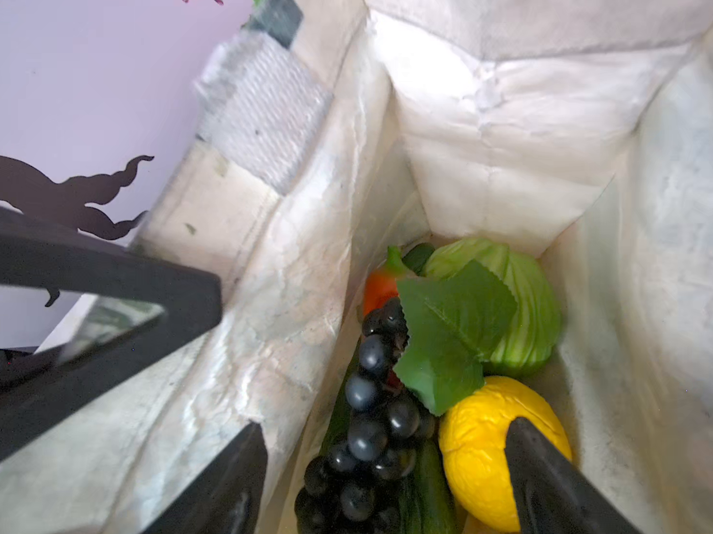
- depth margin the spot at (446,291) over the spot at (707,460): 7.6cm
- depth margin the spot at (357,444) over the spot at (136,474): 4.1cm
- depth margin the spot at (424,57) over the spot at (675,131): 2.9cm
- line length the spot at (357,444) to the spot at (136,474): 8.4cm
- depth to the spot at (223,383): 12.7cm
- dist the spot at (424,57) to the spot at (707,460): 15.0cm
